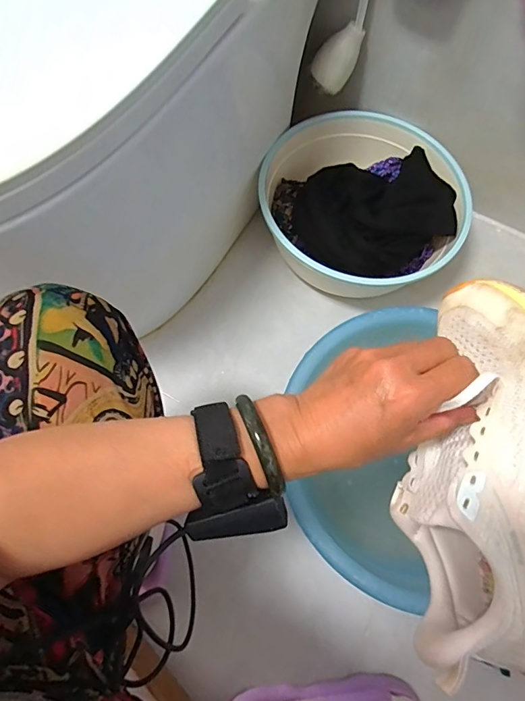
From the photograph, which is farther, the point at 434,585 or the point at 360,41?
the point at 360,41

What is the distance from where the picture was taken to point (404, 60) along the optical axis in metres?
0.715

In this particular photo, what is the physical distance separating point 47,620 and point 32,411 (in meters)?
0.157

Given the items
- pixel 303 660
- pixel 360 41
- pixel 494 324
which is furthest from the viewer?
pixel 360 41

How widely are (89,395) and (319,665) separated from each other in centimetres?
56.1

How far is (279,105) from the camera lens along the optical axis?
2.330 feet

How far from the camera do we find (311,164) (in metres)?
0.821

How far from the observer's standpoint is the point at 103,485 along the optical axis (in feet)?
0.809

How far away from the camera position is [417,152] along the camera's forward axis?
2.633ft

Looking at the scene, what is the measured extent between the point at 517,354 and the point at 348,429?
0.382 ft

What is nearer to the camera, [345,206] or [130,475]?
[130,475]

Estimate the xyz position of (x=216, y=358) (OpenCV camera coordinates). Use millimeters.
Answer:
(-81, 14, 768)

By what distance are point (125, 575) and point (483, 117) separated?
2.764 ft

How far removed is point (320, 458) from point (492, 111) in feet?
2.369

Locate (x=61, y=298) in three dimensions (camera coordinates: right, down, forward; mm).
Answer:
(-144, -37, 310)

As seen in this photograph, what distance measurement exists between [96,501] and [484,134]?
0.838 metres

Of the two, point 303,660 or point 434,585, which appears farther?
point 303,660

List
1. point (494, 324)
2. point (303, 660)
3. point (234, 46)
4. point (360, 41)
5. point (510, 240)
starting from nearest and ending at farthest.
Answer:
point (494, 324) → point (234, 46) → point (303, 660) → point (360, 41) → point (510, 240)

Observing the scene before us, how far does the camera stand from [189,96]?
0.459 meters

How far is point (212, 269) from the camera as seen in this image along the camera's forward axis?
0.807 metres

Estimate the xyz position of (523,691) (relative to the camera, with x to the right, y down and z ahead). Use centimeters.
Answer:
(34.8, 45.6, 57.8)

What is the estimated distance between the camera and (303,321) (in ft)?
2.689

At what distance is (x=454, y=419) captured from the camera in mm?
293
